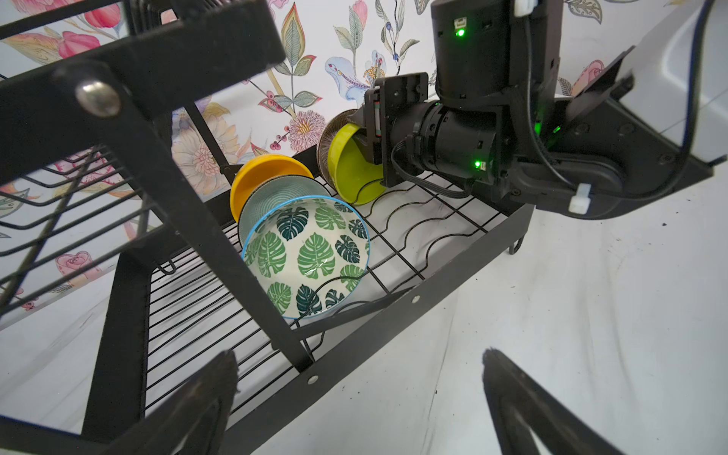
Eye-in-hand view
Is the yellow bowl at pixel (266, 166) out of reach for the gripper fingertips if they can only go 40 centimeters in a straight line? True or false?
False.
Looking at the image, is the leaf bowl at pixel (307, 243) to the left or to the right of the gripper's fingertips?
left
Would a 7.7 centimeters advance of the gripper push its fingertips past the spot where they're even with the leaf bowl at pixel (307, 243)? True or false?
False.
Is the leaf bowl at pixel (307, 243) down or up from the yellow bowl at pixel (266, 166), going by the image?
down
